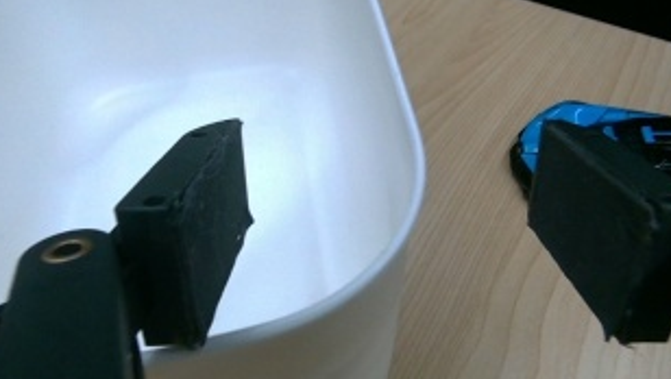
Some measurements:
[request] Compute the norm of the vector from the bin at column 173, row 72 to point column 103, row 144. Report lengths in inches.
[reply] approximately 2.7 in
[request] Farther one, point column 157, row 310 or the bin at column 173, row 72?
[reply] the bin at column 173, row 72
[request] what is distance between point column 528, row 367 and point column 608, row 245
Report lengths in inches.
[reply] approximately 6.0 in
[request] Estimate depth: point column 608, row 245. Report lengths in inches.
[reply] approximately 3.1 in
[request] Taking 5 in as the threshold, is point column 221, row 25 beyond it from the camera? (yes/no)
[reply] yes
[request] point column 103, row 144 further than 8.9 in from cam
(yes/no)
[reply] yes
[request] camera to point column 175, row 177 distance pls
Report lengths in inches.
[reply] approximately 3.2 in
